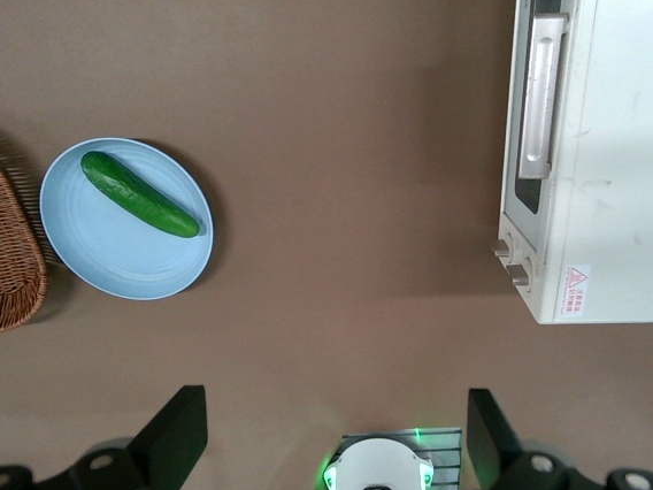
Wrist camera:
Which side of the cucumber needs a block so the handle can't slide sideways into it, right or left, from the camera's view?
right
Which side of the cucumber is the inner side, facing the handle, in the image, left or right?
right
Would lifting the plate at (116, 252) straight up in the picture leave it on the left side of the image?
yes
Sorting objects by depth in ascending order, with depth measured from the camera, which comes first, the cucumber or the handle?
the handle
